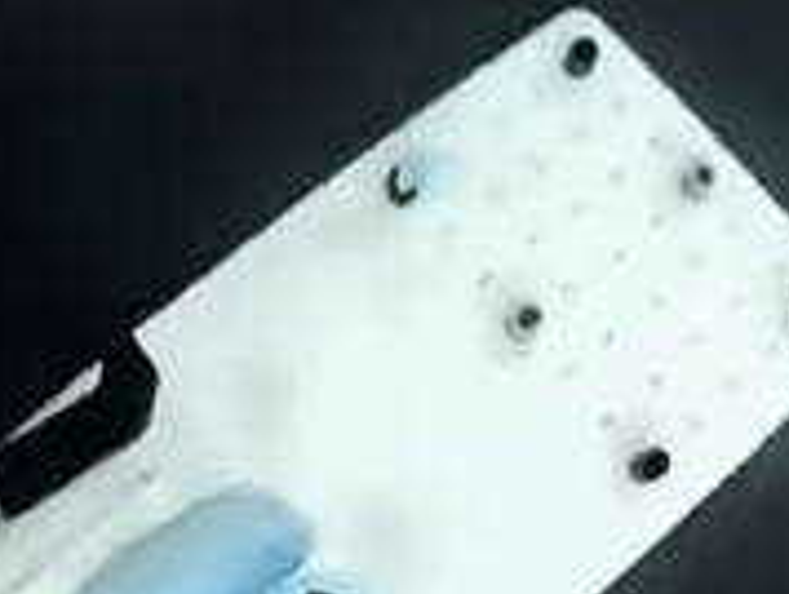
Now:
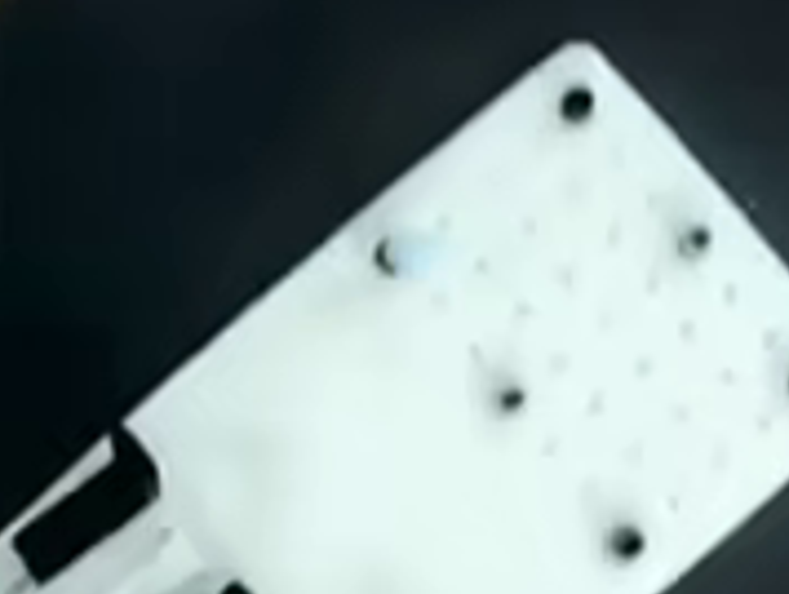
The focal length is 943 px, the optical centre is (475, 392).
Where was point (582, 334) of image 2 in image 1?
[594, 263]
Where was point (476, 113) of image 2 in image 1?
[480, 66]
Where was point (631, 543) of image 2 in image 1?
[655, 464]
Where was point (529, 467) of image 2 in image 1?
[546, 390]
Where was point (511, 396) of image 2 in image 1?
[528, 319]
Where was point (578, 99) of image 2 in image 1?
[583, 51]
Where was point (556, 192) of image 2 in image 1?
[562, 135]
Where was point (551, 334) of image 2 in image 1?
[564, 263]
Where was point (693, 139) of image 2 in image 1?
[691, 98]
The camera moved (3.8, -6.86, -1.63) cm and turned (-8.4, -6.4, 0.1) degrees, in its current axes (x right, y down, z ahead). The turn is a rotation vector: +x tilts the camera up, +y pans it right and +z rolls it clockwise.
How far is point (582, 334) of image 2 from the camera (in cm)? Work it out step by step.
Same point in image 1: (594, 263)
Lens distortion: small
With the camera's turn undone = (594, 263) rotated by (8.4, 6.4, -0.1) degrees = (708, 113)
Parallax in y = 113 - 334 = -221 px
Pixels from centre = 113 - 392 = -279 px
Depth = (focal length · move down - pixels from centre · move ahead) / parallax = (943 · (-6.86) - (-279) · (-1.63)) / (-221) = (-6468.98 - 454.77) / (-221) = -6923.75 / (-221) = 31.3 cm
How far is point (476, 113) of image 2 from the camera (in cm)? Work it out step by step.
Same point in image 1: (480, 66)
Lens distortion: too large to triangulate
Depth by eye ≈ 32.4 cm
